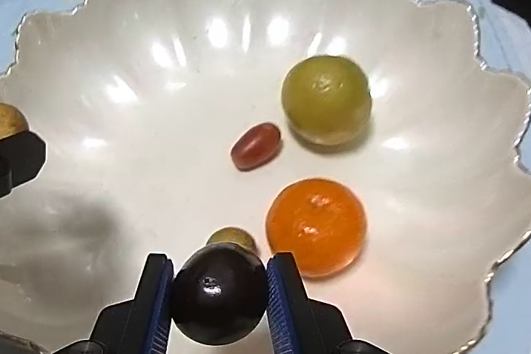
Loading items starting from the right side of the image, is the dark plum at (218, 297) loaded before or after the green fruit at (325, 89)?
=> after
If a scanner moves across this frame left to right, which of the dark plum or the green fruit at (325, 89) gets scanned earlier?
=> the dark plum
